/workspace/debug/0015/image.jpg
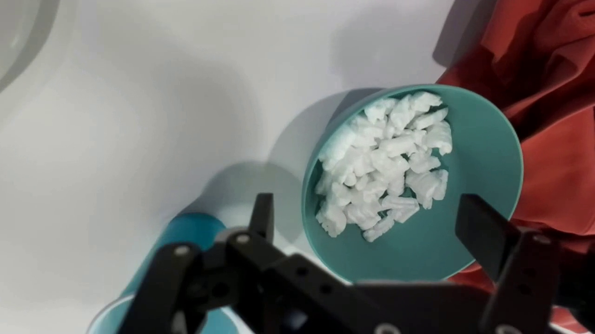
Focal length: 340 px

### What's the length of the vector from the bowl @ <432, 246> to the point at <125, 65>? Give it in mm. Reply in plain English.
It comes to 292 mm.

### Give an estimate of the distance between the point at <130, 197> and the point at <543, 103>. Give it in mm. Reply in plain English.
About 332 mm apart.

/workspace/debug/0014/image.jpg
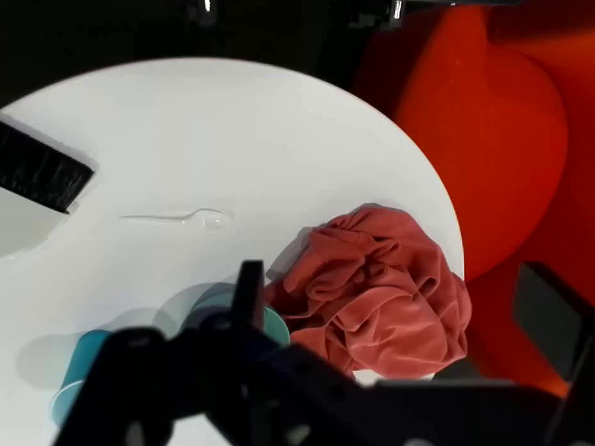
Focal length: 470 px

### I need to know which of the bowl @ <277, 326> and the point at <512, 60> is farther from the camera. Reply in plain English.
The point at <512, 60> is deeper.

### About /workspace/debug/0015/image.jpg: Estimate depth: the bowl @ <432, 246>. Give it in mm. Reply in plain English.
I'd estimate 308 mm.

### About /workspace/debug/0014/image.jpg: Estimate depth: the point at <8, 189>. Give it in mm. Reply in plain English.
536 mm or so.

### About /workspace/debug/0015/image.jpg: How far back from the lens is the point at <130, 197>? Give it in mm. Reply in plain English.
Its depth is about 290 mm.

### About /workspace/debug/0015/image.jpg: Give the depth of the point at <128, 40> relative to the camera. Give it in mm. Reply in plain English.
I'd estimate 243 mm.

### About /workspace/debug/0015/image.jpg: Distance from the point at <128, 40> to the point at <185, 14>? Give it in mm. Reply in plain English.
It comes to 45 mm.

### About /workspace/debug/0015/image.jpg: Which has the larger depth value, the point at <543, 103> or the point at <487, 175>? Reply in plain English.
The point at <487, 175>, it's more distant.

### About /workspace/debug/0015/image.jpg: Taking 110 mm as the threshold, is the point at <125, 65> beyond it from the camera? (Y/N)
Y

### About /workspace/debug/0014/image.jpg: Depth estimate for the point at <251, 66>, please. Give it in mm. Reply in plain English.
574 mm, roughly.

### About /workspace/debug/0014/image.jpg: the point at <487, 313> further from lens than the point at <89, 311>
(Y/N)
Y

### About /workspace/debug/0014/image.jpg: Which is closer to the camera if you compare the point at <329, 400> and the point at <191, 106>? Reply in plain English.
The point at <329, 400>, I think.

